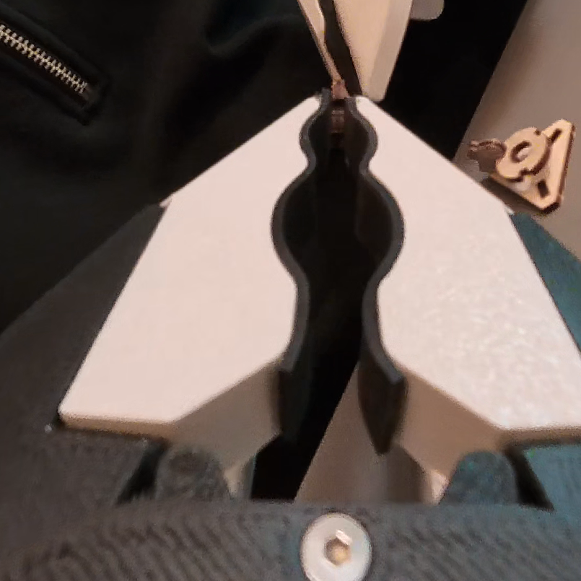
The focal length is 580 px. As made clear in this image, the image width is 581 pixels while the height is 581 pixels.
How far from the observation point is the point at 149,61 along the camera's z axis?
246mm

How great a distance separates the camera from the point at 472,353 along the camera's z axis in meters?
0.07

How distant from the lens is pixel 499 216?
0.09m

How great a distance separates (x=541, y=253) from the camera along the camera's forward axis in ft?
0.28

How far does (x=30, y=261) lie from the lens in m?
0.23

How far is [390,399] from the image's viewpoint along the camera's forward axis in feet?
0.25

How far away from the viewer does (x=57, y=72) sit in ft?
0.78
